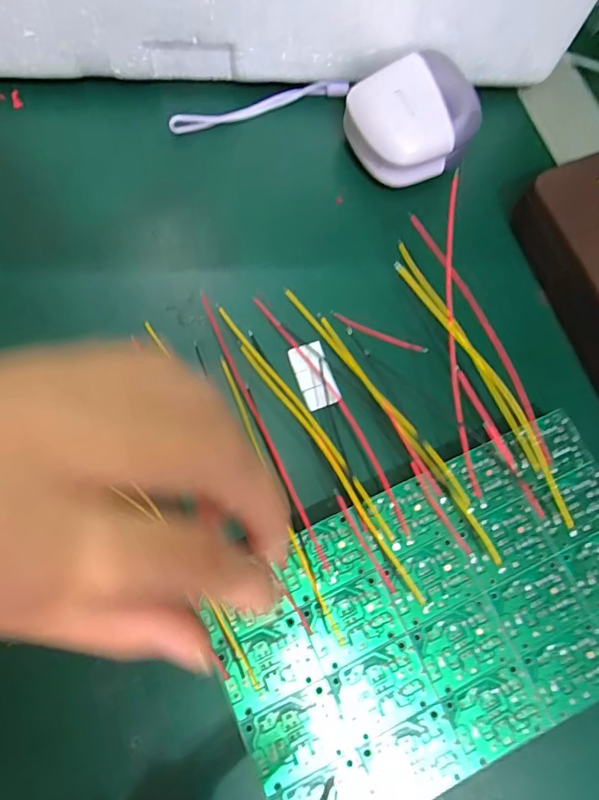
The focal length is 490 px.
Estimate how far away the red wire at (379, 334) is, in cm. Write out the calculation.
Opposite edges: (333, 317), (424, 353)
True span ≈ 4.6 cm
Span in the image = √((424 − 333)² + (353 − 317)²) = 98 px
Distance = focal length × true span ÷ span in the image = 490 × 4.6 ÷ 98 = 23.0 cm
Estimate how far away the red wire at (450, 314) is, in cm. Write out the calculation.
Opposite edges: (454, 174), (476, 495)
True span ≈ 13.4 cm
Span in the image = √((476 − 454)² + (495 − 174)²) = 322 px
Distance = focal length × true span ÷ span in the image = 490 × 13.4 ÷ 322 = 20.4 cm
